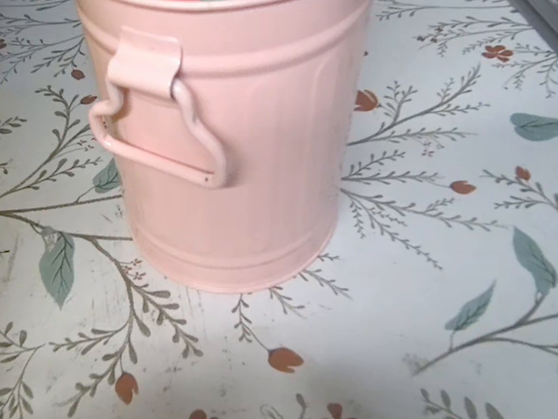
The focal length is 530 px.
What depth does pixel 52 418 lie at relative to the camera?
0.17m

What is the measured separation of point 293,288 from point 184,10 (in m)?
0.11

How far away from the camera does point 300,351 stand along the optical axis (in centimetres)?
19.4

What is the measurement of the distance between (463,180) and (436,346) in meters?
0.08

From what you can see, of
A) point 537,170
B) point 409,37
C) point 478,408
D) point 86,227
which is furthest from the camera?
point 409,37

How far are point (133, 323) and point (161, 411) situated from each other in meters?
0.03

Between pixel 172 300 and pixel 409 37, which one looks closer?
pixel 172 300

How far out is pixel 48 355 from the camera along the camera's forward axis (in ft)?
0.60

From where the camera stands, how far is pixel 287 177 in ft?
0.57

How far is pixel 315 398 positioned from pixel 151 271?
3.09 inches

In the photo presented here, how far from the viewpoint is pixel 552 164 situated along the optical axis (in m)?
0.26

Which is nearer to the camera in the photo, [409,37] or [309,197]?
[309,197]

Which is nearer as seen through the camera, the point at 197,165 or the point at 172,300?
the point at 197,165

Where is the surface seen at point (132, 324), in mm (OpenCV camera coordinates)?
(-57, 41, 194)

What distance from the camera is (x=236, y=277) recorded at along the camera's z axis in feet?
0.67

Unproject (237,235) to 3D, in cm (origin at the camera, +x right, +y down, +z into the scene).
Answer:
(-1.6, 0.9, 18.8)

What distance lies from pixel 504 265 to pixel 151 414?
146 millimetres

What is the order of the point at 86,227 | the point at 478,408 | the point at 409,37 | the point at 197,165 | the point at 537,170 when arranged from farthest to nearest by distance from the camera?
1. the point at 409,37
2. the point at 537,170
3. the point at 86,227
4. the point at 478,408
5. the point at 197,165

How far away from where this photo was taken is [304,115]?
0.522ft

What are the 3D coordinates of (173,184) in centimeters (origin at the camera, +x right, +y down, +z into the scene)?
(-3.6, -0.7, 17.1)

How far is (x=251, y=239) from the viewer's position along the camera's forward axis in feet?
0.63

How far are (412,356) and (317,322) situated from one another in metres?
0.04

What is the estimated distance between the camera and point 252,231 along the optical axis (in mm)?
188
